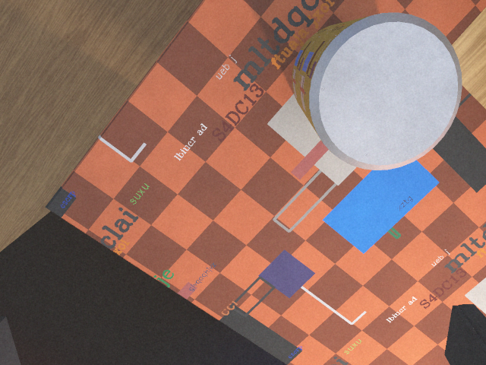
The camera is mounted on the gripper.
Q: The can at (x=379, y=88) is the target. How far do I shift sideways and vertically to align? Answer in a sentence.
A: 58 millimeters right and 42 millimeters up should do it.
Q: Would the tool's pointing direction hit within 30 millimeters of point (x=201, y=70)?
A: No.
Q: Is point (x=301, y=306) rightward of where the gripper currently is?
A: Yes.
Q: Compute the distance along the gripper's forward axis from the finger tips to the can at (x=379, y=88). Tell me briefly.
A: Close to 111 millimeters.
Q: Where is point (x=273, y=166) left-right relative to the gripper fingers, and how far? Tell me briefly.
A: 8 millimeters right, more or less.
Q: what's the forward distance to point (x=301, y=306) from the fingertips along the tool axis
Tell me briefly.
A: Close to 223 millimeters.
